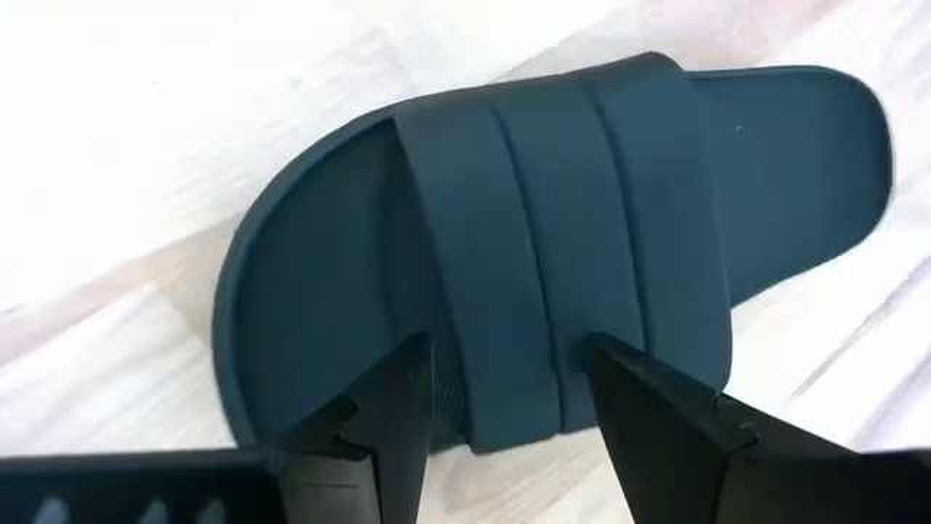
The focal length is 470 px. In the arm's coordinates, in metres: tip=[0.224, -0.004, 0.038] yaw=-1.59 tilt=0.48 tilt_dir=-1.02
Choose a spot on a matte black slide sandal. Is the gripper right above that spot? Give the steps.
Matte black slide sandal: pixel (553, 277)
Spot straight below the gripper: (508, 346)
Error right in the image ≈ 0.010 m
Error up in the image ≈ 0.016 m
Image right, in the arm's axes = (cos(yaw), sin(yaw)) = (cos(-1.59), sin(-1.59)) = (-0.019, -1.000)
Image up, in the arm's axes = (-sin(yaw), cos(yaw)) = (1.000, -0.019)
Move = error right × image right + error up × image up = 0.010 × (-0.019, -1.000) + 0.016 × (1.000, -0.019) = (0.016, -0.010) m
New position = tip + move = (0.224, -0.004) + (0.016, -0.010) = (0.240, -0.014) m
Length of the move = √(0.016² + (-0.010)²) = 0.019 m
Lined up (within 0.02 m)? 0.019 < 0.02, so yes
